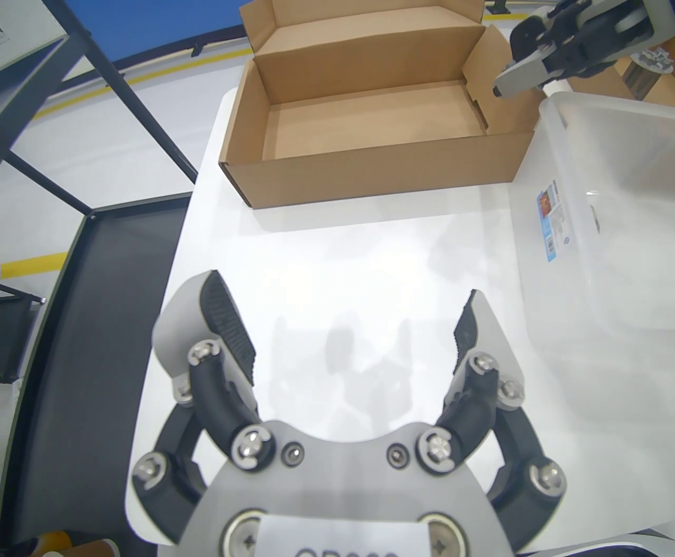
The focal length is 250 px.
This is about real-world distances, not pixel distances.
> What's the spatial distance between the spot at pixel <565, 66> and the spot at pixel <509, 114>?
About 5.0 in.
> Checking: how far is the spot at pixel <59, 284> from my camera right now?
About 19.7 in.
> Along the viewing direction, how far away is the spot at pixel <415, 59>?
About 12.9 in.
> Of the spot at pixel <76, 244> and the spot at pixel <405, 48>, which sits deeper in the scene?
The spot at pixel <76, 244>.
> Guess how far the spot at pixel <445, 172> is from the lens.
About 9.9 in.
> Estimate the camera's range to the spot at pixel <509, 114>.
About 10.2 in.
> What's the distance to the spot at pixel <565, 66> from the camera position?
About 5.8 in.
